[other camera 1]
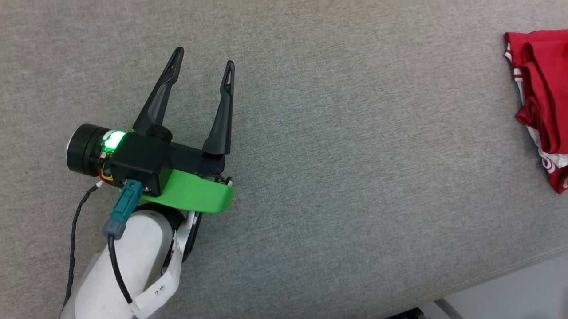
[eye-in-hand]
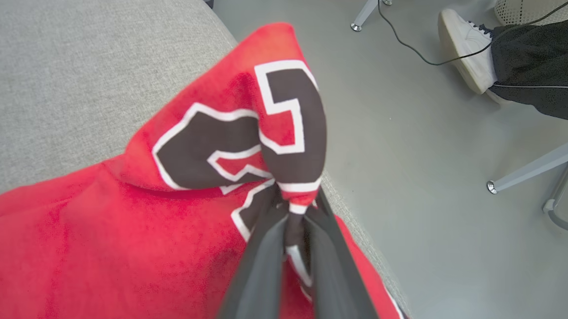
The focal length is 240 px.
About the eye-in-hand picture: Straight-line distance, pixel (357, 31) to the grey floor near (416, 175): 26.0 in.
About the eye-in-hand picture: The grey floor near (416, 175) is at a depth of 30.3 in.
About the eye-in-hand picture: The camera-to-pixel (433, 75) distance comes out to 39.5 in.
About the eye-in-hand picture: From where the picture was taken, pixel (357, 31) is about 39.9 in away.
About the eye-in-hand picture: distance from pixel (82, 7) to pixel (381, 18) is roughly 46.5 in
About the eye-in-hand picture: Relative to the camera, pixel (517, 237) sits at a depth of 28.5 in.
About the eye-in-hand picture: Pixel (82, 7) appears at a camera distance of 8.7 in.
